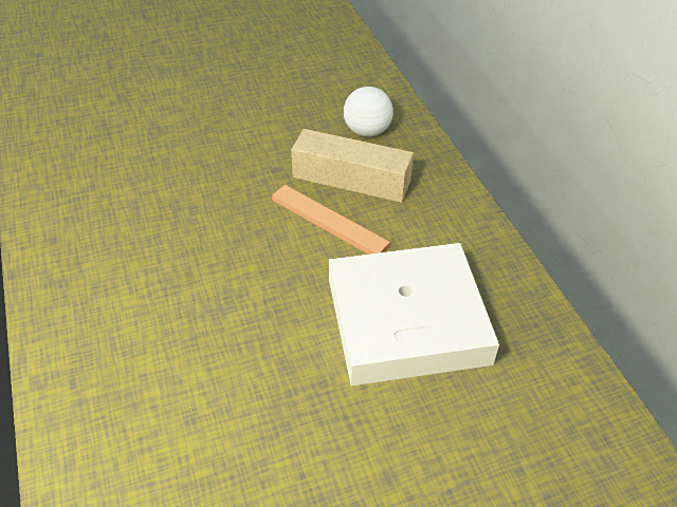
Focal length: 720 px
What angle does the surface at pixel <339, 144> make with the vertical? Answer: about 90 degrees
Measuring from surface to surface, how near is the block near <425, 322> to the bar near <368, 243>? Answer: about 0.8 inches
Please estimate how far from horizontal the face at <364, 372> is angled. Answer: about 90 degrees
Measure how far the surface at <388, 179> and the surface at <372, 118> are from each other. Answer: about 3.6 inches
